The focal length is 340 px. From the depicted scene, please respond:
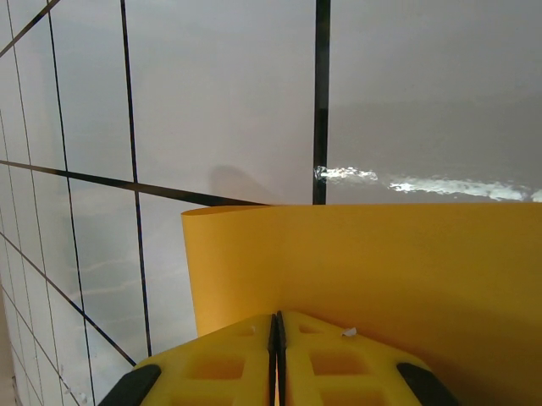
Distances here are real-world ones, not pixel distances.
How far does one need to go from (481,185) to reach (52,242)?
0.302 m

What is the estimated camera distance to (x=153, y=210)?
0.141m

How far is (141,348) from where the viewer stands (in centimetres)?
17.1

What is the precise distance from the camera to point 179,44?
113mm

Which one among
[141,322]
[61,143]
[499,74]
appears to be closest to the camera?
[499,74]

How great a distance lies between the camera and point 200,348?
7.0 cm

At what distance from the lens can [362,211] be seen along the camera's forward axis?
0.231 feet

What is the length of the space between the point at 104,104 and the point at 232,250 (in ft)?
0.372

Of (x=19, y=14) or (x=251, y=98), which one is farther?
(x=19, y=14)

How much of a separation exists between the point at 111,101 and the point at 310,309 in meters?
0.135

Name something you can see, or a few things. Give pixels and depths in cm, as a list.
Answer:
- thin orange-yellow square paper sheet [381,271]: 6.9 cm

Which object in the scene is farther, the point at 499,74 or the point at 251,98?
the point at 251,98

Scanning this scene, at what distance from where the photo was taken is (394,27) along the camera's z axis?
0.064 metres

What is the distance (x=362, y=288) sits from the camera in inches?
2.88

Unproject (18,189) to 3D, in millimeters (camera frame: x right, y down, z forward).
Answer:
(-257, -17, 337)

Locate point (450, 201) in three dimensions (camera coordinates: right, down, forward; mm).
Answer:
(33, -1, 62)

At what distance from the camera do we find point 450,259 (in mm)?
61

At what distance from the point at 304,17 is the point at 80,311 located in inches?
9.77
